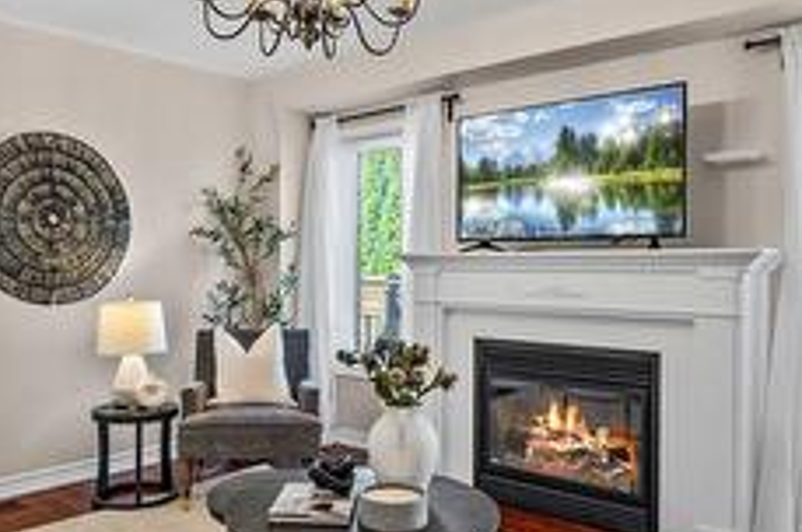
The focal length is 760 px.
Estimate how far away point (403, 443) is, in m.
2.371
